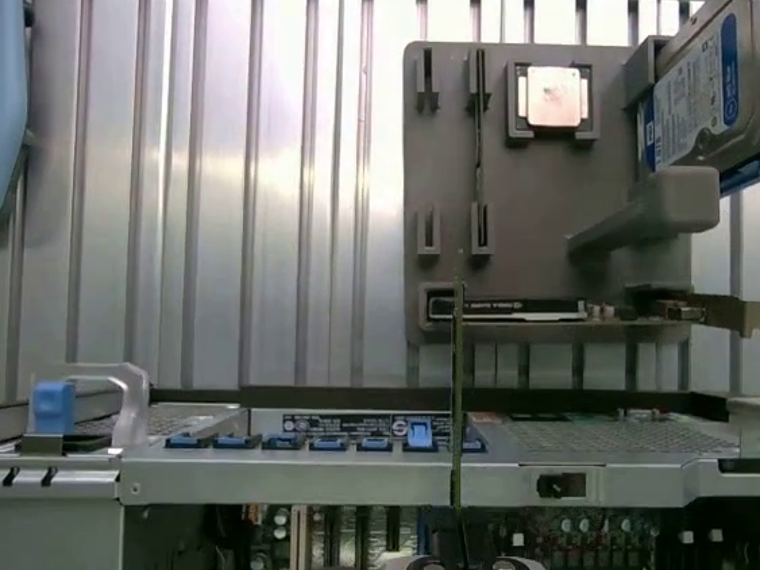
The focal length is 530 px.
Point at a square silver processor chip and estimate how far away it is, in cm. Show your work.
Location: (554, 85)
Endpoints: (554, 68), (554, 126)
Apparent size = 126 - 68 = 58 px
Real size ~ 4.1 cm
Distance from the camera = focal length * real size / apparent size = 530 * 4.1 / 58 = 37.5 cm
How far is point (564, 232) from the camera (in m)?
0.378
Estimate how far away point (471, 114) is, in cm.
37.5
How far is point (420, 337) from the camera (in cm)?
37.2
